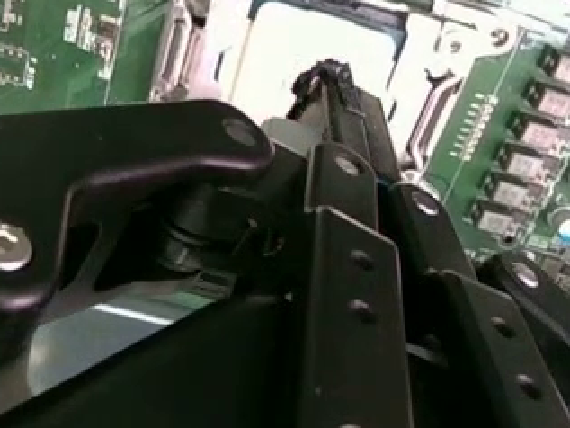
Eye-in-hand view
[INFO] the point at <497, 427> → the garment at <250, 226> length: Can't see any garment
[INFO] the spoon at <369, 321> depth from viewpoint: Not in frame
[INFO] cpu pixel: <293, 31>
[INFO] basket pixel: Not in this picture
